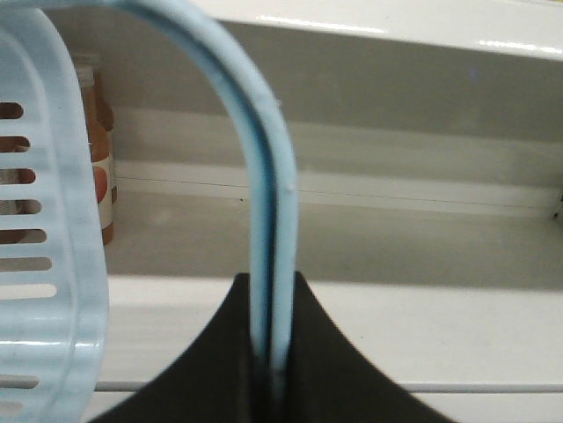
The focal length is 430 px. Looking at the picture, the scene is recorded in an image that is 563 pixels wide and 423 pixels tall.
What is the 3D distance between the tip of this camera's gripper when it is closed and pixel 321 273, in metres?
0.377

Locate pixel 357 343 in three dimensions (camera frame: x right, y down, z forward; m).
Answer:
(0.080, 0.138, 0.402)

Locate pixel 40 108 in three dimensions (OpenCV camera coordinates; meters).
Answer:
(-0.116, -0.042, 0.220)

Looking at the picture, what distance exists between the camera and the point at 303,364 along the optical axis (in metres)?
0.073

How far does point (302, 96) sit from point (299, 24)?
360 mm

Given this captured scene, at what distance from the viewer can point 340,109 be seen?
0.607 m

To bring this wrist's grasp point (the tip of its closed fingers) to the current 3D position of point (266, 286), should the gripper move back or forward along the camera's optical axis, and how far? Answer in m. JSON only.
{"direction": "back", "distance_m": 0.029}

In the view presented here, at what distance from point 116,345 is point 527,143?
61.8cm

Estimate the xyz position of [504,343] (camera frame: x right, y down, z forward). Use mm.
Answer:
(224, 144, 420)

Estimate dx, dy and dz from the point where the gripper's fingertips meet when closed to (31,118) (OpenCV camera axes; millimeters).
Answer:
(-121, -68, 100)

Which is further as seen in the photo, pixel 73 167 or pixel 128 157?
pixel 128 157

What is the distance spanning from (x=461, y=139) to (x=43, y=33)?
58.1 cm

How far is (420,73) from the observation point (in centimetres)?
59.1

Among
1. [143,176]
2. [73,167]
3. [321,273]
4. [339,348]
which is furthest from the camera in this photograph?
[143,176]

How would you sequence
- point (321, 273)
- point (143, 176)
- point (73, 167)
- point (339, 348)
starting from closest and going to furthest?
1. point (339, 348)
2. point (73, 167)
3. point (321, 273)
4. point (143, 176)

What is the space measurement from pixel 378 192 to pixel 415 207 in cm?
5.8

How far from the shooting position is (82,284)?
0.818 ft

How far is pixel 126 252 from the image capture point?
48.3 centimetres

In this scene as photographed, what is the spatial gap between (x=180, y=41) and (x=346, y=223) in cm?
52.5

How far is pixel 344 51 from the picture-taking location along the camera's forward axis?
55.7 centimetres

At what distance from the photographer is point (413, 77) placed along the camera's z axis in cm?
59.2

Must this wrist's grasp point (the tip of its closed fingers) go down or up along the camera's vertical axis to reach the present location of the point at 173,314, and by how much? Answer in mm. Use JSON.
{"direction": "down", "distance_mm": 83}

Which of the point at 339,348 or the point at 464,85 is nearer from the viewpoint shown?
the point at 339,348

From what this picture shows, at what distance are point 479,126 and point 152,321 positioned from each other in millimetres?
519

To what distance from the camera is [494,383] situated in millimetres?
380

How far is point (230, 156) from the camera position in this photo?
24.04 inches

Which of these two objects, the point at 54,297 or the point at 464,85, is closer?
the point at 54,297
